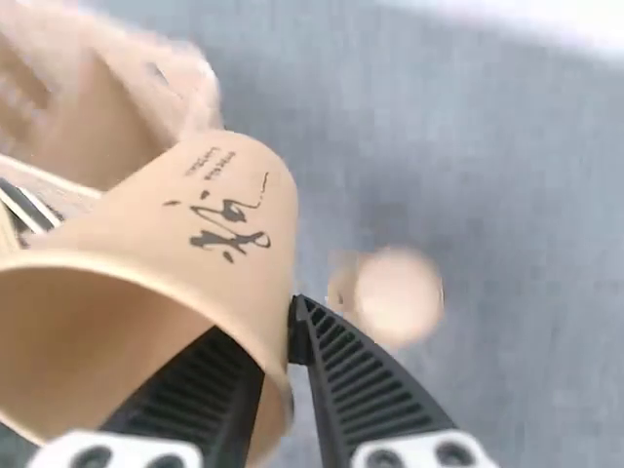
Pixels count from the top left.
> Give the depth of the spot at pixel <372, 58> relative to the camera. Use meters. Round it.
0.40 m
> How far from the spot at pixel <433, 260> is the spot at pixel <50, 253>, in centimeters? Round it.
31 cm
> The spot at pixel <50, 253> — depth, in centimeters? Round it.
8 cm
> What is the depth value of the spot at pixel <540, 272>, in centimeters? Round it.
36 cm
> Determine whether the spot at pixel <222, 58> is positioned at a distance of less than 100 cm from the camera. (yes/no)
yes
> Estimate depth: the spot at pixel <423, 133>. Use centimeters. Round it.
38 cm
